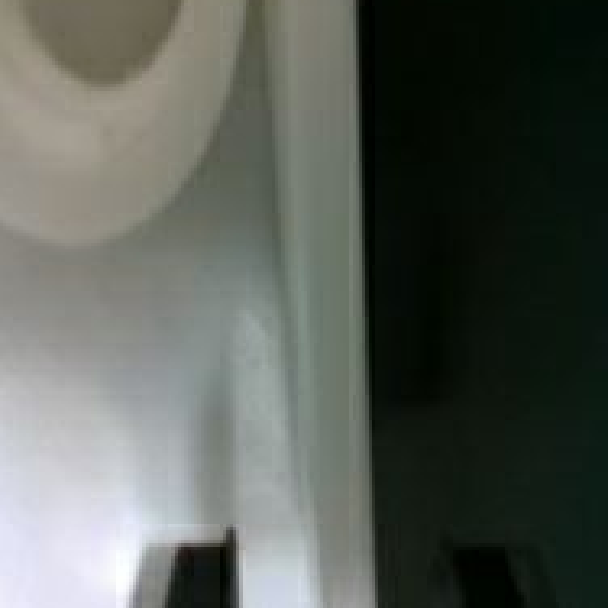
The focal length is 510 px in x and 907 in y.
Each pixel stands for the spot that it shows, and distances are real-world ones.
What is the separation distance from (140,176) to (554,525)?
0.308 feet

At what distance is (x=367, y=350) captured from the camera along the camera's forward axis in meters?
0.09

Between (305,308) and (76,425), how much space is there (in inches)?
1.58

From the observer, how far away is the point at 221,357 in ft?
0.29

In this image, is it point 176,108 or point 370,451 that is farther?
point 370,451

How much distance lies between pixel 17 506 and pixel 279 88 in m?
0.06

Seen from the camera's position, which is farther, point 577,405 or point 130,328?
point 577,405

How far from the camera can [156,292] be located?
0.08 m

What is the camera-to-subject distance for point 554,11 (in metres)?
0.09

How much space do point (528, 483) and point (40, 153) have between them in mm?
97

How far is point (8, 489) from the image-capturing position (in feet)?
0.28

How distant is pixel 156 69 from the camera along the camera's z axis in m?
0.07

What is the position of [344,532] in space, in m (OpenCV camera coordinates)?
(0.008, 0.025, 0.099)

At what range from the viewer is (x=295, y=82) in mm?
80

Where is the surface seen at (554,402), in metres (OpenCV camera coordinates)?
(0.050, 0.011, 0.103)

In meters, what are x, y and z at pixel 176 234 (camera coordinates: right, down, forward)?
(-0.020, -0.006, 0.082)

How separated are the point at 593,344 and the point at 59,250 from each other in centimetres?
9.8

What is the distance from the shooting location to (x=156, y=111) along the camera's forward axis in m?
0.08

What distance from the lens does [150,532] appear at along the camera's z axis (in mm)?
93

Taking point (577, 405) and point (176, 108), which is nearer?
point (176, 108)
